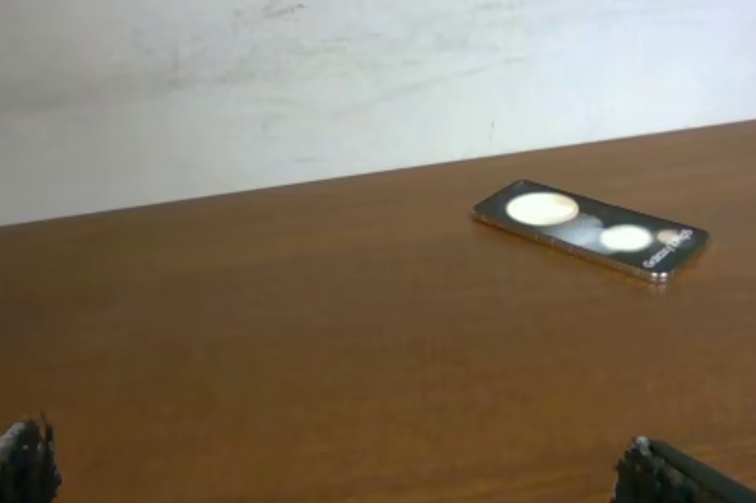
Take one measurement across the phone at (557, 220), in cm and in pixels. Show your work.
Physical span ≈ 16.3 cm
Edge pixels: (484, 200), (689, 258)
Span in the image = √((689 − 484)² + (258 − 200)²) = 213 px
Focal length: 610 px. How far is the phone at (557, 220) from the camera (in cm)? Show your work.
Depth = focal length × physical span / span in the image = 610 × 16.3 / 213 = 46.7 cm
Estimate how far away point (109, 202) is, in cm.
64.0
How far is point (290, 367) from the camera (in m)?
0.38
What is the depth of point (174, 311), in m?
0.46
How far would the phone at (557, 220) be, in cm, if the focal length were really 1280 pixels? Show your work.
Depth = focal length × physical span / span in the image = 1280 × 16.3 / 213 = 98.0 cm
